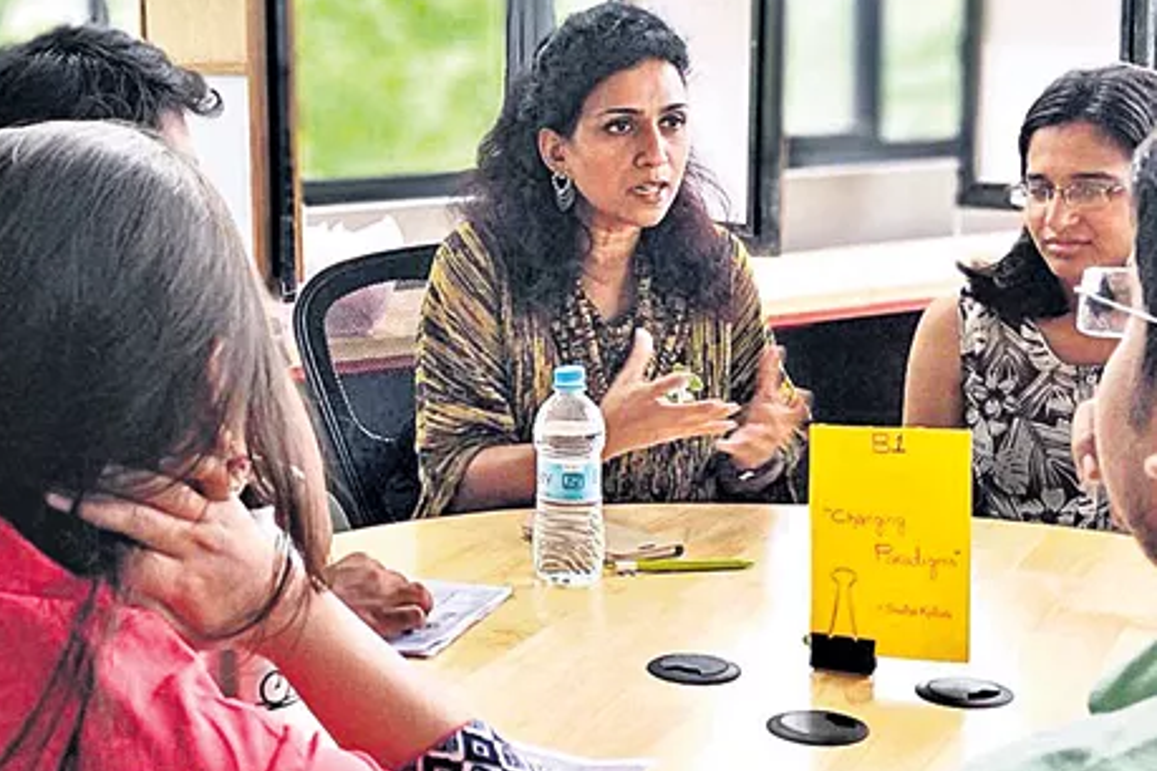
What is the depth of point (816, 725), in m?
1.353
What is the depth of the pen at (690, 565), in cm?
181.7
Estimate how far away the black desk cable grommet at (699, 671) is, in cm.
149.2
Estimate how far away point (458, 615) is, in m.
1.666
